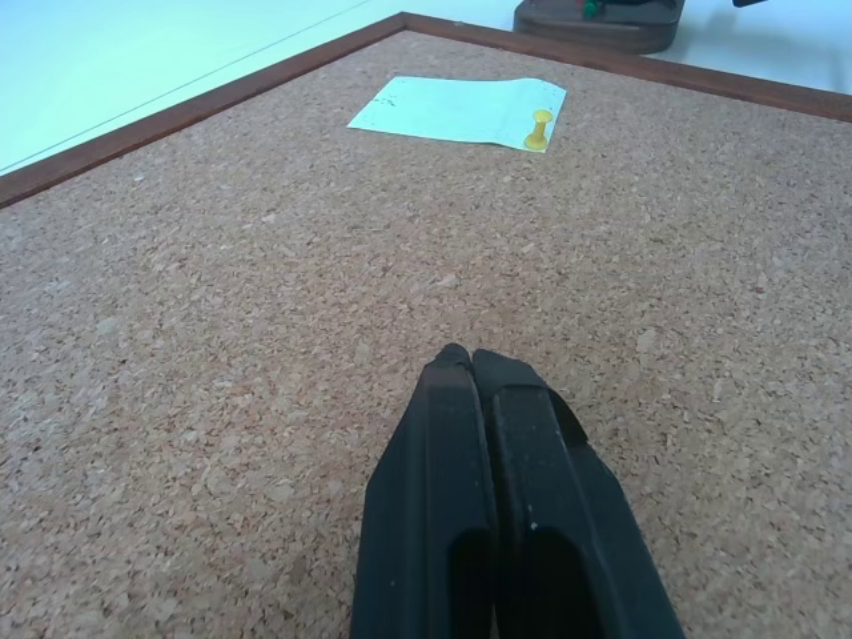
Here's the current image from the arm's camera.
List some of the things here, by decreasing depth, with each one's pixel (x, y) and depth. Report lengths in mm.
- light blue paper: [497, 112], 200 mm
- yellow push pin: [537, 140], 184 mm
- cork board: [217, 330], 125 mm

